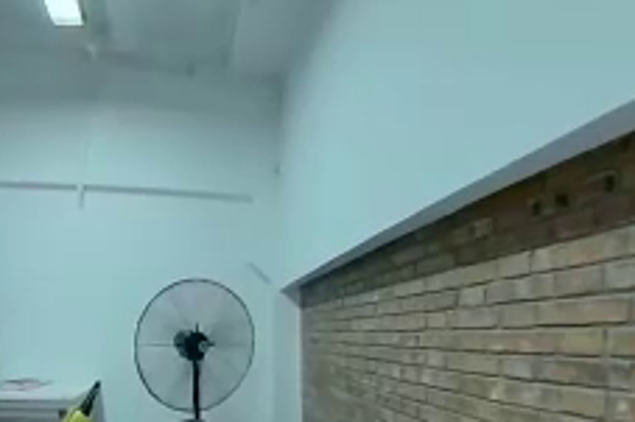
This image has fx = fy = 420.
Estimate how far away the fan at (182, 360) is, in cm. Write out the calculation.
Real size ≈ 73.1 cm
Edges: (157, 399), (228, 292)
Size in the image = sqrt((228 - 157)^2 + (399 - 292)^2) = 128 px
Depth = focal length * real size / size in the image = 420 * 73.1 / 128 = 239.9 cm
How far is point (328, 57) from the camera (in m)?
1.973
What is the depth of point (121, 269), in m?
2.590
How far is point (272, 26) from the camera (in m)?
2.565
